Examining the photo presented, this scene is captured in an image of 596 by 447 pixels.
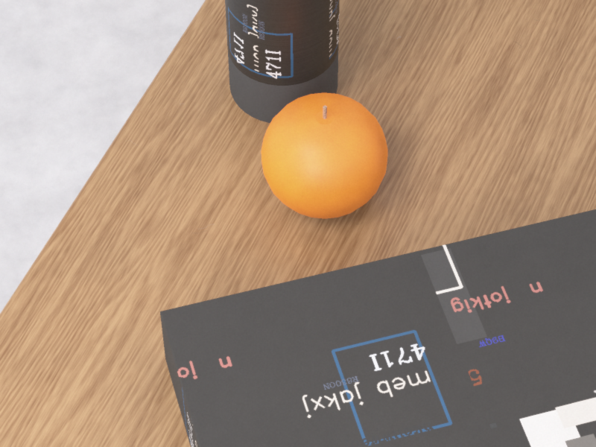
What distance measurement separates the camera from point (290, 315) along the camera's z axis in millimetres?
1098

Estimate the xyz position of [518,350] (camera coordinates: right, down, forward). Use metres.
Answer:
(0.130, 0.075, 1.082)

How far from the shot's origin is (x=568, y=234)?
113.4cm

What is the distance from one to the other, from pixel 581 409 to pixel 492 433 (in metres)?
0.055

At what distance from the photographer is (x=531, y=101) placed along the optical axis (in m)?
1.272

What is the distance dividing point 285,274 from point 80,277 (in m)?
0.133

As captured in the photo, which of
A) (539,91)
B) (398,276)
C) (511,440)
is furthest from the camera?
(539,91)

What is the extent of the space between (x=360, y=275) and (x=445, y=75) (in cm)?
22.8

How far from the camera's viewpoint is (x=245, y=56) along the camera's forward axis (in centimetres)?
122.0

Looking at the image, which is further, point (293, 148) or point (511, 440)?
point (293, 148)

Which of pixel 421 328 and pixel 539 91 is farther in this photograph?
pixel 539 91

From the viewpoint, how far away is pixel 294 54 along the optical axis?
1.205 m

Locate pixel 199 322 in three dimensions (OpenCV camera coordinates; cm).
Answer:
(-5.9, 5.9, 109.6)

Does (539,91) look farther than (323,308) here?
Yes

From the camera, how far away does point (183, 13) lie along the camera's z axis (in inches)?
102.94

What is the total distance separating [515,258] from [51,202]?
4.479 feet

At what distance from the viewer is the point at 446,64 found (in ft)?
4.244

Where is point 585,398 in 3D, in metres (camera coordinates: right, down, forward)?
(0.167, 0.102, 1.061)

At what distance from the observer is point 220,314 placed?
109.9 centimetres

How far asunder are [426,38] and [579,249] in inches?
9.81

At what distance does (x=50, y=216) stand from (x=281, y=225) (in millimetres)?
1227

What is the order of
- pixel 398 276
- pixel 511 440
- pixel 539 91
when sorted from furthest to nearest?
1. pixel 539 91
2. pixel 398 276
3. pixel 511 440

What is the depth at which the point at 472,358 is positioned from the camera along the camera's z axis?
107.9cm
